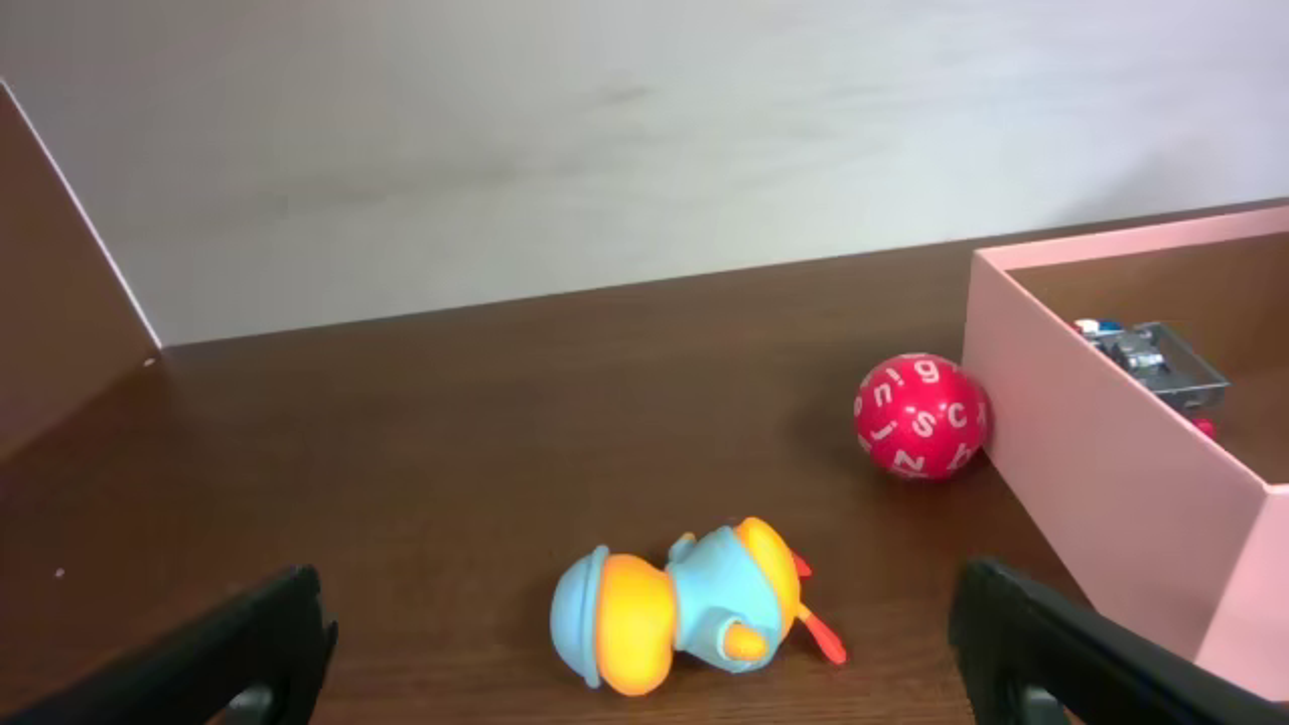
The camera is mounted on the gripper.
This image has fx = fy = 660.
Since the duck toy near (713,607) won't move, the red numbered ball near (919,399) must go to the left in the image to meet it.
The red numbered ball near (919,399) is the target; the vertical direction the duck toy near (713,607) needs to travel in the image is up.
